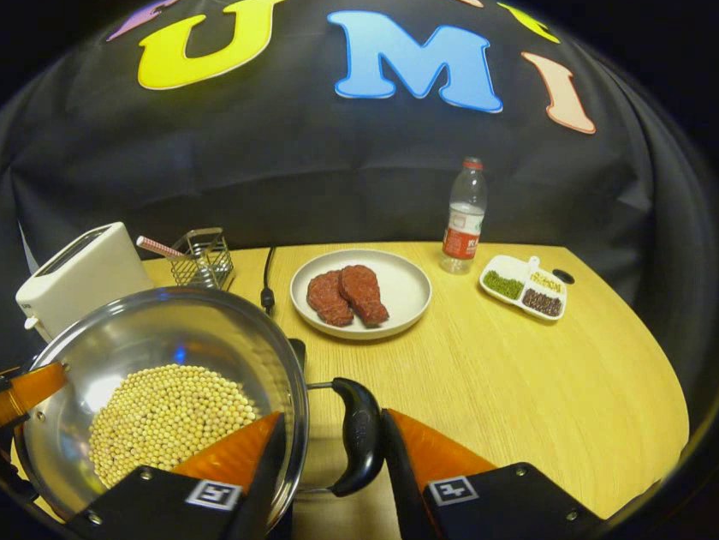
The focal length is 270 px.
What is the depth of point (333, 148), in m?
0.422
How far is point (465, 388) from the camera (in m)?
0.264
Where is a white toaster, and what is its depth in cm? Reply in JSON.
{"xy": [95, 275], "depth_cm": 26.0}
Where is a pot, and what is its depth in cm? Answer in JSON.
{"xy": [171, 318], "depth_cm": 22.4}
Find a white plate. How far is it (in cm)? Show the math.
Location: (403, 279)
Endpoints: (291, 294), (430, 294)
Size in the image = 430 - 291 = 139 px
Actual size ≈ 20.1 cm
Distance from the camera = focal length · actual size / size in the image = 270 · 20.1 / 139 = 39.0 cm
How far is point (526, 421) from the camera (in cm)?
21.3
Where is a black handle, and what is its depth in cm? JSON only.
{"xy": [365, 445], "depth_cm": 11.3}
